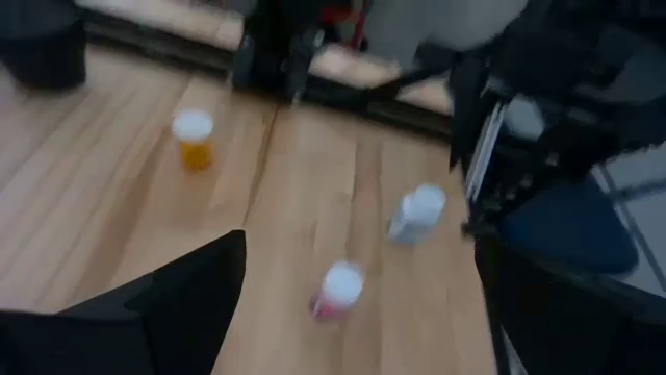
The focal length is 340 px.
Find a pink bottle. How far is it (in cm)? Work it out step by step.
Location: (338, 289)
Endpoints: (321, 283), (357, 301)
Span in pixels = √((357 − 321)² + (301 − 283)²) = 40 px
Actual span ≈ 3.9 cm
Depth = focal length × actual span / span in pixels = 340 × 3.9 / 40 = 33.1 cm
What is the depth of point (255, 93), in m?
0.556
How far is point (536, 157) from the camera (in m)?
0.264
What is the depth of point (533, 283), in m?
0.081
